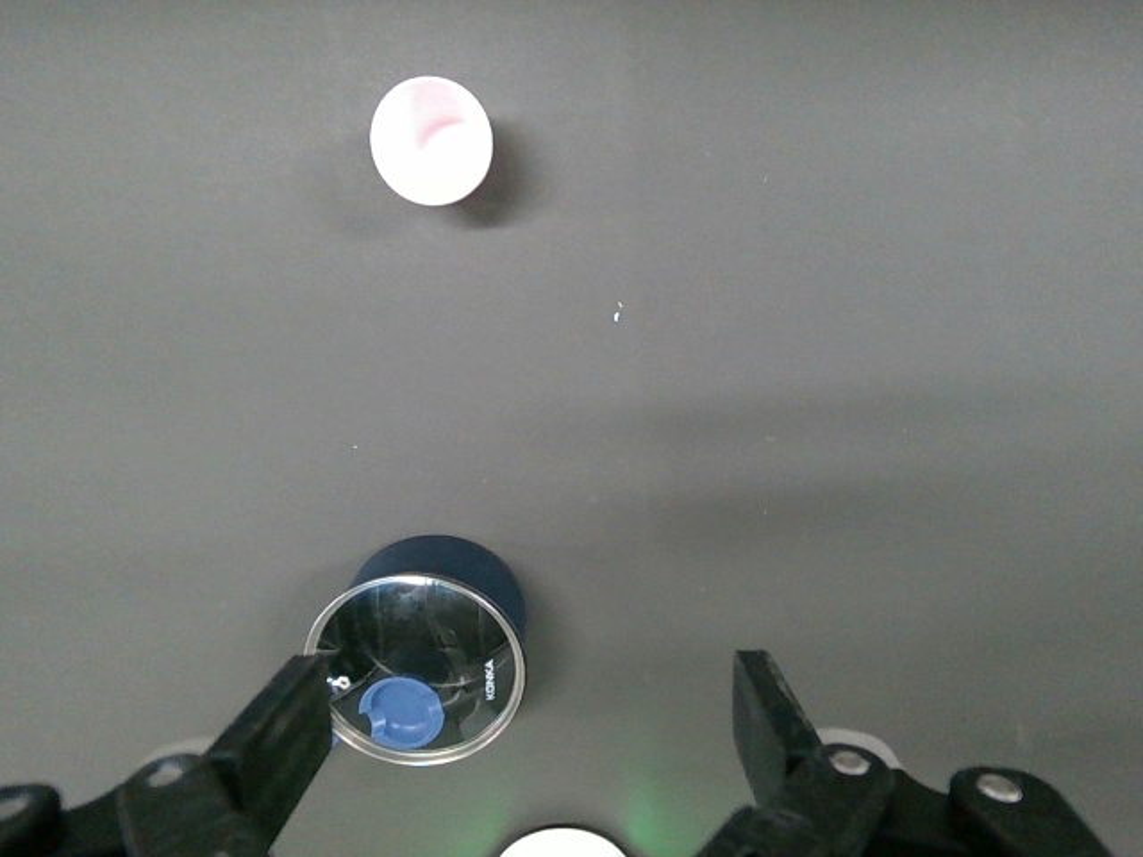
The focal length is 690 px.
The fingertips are 410 mm off the table.
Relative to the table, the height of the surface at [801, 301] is 0 mm.
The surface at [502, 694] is 78 mm above the table.
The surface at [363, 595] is 75 mm above the table.
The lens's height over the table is 549 mm.
